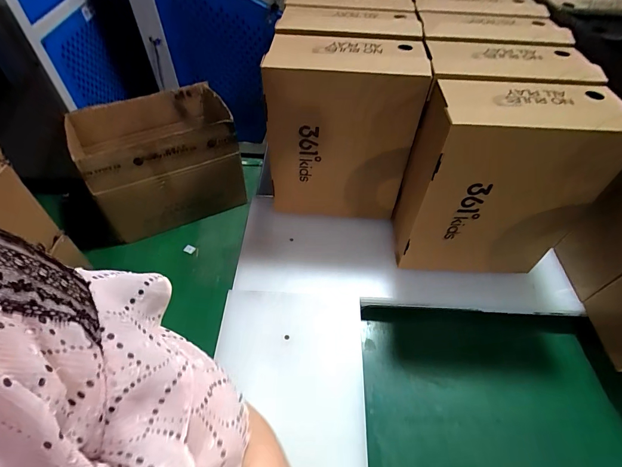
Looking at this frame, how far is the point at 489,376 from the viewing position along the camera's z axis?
605 millimetres

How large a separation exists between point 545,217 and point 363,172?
300 mm

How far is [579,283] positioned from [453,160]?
15.28 inches

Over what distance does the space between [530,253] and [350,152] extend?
0.36 m

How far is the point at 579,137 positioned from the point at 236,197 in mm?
1395

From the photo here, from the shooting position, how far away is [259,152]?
192.7cm

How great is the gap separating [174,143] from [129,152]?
0.18 m

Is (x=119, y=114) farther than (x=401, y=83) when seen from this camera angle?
Yes

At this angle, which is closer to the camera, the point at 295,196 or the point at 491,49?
the point at 491,49

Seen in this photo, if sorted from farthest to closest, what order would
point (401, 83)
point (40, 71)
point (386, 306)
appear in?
point (40, 71)
point (386, 306)
point (401, 83)

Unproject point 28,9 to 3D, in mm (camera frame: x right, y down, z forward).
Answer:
(-954, -756, 1190)

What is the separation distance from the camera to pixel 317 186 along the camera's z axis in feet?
2.28

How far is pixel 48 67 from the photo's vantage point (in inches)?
53.72

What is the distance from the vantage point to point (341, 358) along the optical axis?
1.881 feet

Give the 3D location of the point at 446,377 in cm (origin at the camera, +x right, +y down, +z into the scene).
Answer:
(23.2, 24.5, 60.1)

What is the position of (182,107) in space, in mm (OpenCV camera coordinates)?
(-564, -557, 1550)

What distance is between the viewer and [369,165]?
2.071ft

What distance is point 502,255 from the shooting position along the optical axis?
2.027 feet

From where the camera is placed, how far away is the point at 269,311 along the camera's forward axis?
0.61 m

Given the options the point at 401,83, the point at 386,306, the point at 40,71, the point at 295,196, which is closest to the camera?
the point at 401,83

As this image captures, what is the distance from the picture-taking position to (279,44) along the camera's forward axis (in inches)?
22.72

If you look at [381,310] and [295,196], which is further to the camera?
[295,196]

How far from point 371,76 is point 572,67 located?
0.991ft
